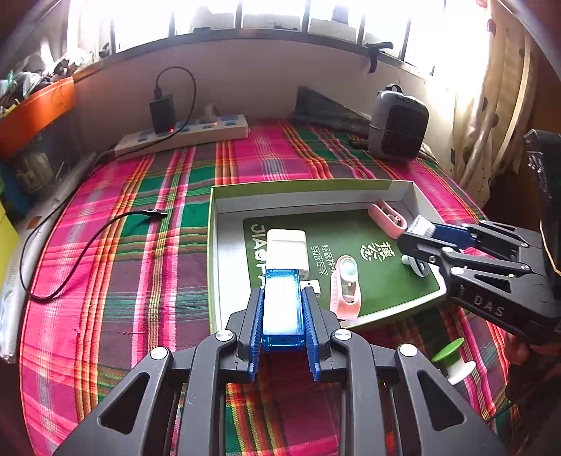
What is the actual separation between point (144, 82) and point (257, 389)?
1.750 ft

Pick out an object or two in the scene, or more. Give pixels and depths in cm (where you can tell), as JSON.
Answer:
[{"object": "grey heater", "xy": [397, 126], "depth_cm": 29.9}, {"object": "plaid-covered table", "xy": [105, 266], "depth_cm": 16.6}, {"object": "black cable", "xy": [82, 257]}, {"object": "open green box", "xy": [214, 246]}, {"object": "power strip", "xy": [182, 135], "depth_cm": 31.8}]

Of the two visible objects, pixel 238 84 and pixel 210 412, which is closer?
pixel 210 412

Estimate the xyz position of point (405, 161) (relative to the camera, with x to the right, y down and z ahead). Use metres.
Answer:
(0.250, -0.154, 0.361)

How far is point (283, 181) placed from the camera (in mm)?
208

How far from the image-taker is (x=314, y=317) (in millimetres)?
89

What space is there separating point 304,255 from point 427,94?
66.6cm

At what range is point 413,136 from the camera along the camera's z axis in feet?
1.025

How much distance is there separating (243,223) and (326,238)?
3.31 inches

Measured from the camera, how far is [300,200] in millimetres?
226

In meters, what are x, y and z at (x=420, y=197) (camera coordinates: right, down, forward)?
(0.175, -0.051, 0.225)

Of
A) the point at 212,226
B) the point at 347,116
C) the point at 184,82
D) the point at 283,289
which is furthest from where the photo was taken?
the point at 347,116

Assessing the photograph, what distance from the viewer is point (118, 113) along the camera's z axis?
1.036 ft

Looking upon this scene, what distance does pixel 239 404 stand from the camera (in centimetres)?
11.0

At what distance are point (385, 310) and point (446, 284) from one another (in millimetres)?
75

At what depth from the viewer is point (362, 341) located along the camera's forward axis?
0.072 metres

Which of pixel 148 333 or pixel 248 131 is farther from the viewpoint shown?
pixel 248 131

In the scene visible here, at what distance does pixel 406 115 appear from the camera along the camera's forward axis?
0.934 ft
